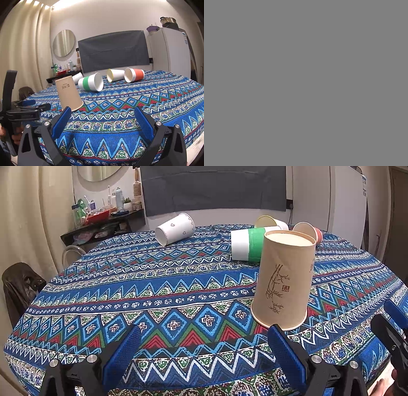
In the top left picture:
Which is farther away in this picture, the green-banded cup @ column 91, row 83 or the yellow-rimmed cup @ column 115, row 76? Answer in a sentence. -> It would be the yellow-rimmed cup.
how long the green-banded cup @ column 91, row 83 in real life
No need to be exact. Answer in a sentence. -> It's about 11 centimetres long.
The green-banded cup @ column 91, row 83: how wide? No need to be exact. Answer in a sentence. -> I'd put it at 6 centimetres.
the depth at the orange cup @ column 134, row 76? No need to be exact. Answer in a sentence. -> It's 33 centimetres away.
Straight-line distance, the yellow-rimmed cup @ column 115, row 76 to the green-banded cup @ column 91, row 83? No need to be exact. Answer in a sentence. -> They're about 16 centimetres apart.
